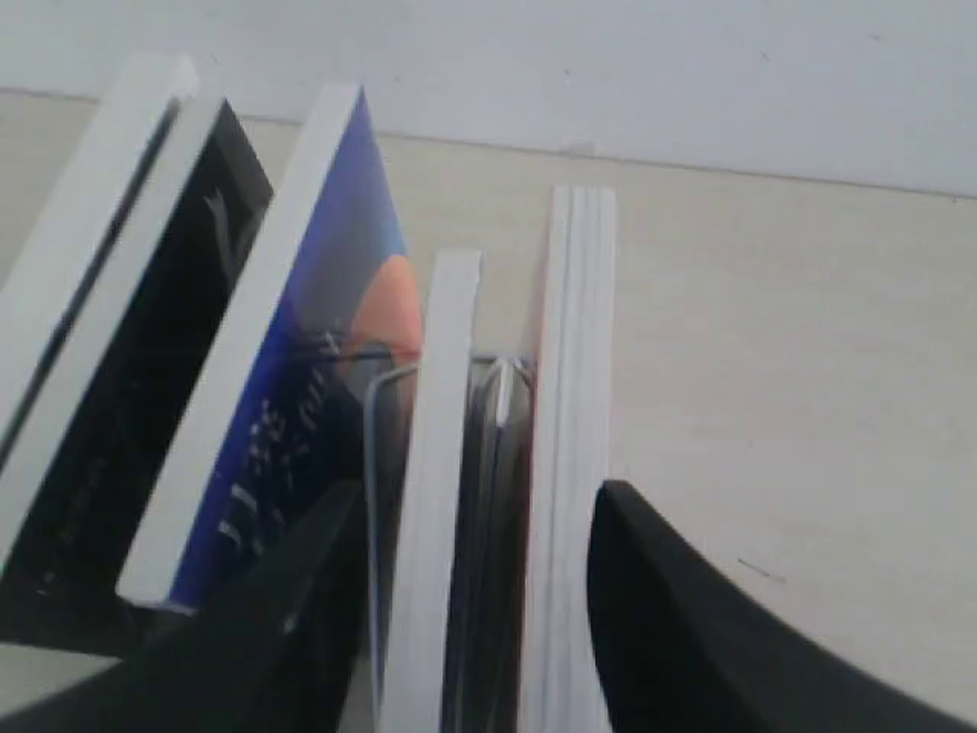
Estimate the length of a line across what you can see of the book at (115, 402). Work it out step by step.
Physical size ≈ 14.0 cm
Edge pixels: (45, 643), (204, 98)
Apparent size = √((204 - 45)² + (643 - 98)²) = 568 px
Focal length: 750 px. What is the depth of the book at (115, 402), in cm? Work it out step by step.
Distance from the camera = focal length × physical size / apparent size = 750 × 14.0 / 568 = 18.5 cm
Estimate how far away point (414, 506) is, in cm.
15.3
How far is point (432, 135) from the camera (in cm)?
47.0
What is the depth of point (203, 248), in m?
0.21
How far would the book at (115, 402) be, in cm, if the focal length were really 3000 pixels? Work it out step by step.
Distance from the camera = focal length × physical size / apparent size = 3000 × 14.0 / 568 = 73.9 cm
